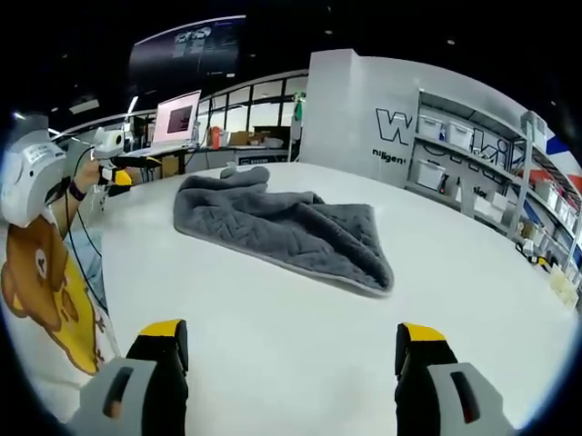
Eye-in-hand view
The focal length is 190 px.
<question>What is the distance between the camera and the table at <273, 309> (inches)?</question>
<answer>7.0 in.</answer>
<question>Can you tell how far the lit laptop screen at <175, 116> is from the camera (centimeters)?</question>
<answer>63.3 cm.</answer>
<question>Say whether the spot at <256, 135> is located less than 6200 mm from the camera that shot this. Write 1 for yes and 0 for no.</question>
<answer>1</answer>
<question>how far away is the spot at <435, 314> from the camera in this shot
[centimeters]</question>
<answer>17.1 cm.</answer>
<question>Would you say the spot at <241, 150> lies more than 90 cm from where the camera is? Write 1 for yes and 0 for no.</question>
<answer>1</answer>
